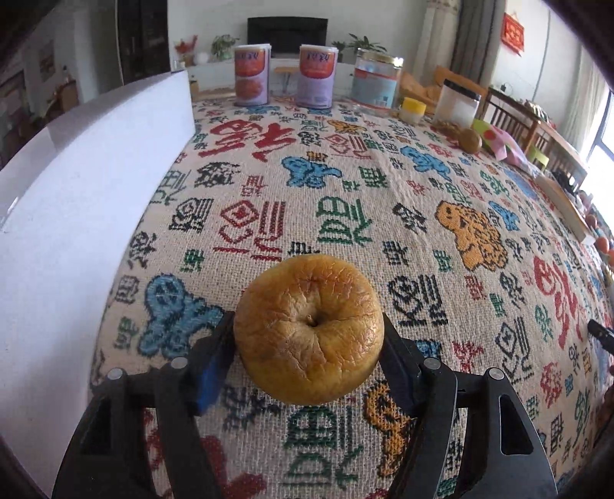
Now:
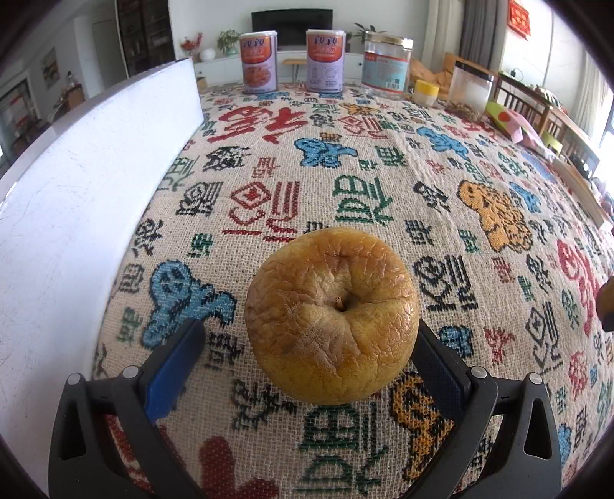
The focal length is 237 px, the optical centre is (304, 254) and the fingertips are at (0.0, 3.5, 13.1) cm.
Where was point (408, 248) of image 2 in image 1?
[384, 268]
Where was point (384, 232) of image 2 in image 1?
[362, 252]
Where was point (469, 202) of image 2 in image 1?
[446, 223]
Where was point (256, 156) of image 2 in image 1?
[245, 173]
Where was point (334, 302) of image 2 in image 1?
[305, 319]
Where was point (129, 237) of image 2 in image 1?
[124, 249]
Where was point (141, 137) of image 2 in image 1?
[136, 151]
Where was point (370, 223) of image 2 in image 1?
[349, 244]
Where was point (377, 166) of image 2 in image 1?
[360, 187]
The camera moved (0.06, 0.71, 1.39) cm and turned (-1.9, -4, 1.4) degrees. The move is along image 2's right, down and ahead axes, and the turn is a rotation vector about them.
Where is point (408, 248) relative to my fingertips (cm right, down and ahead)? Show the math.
In image 1: (384, 268)
Lens distortion: too large to triangulate
Depth by eye ≈ 14.1 cm
Right of the camera ≈ 6.7 cm
Down from the camera ≈ -0.4 cm
From the fingertips = (right, down, depth) - fingertips = (6.7, -0.4, 14.1) - (0.0, 3.5, 13.1) = (6.7, -3.9, 1.0) cm
Would closing now pinch that exact spot? no
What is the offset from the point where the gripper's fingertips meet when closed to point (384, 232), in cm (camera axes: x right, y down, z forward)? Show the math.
In image 1: (362, 252)
Lens distortion: too large to triangulate
Depth by eye ≈ 14.9 cm
Right of the camera ≈ 5.3 cm
Down from the camera ≈ -1.4 cm
From the fingertips = (right, down, depth) - fingertips = (5.3, -1.4, 14.9) - (0.0, 3.5, 13.1) = (5.3, -4.9, 1.8) cm
Would closing now pinch that exact spot? no
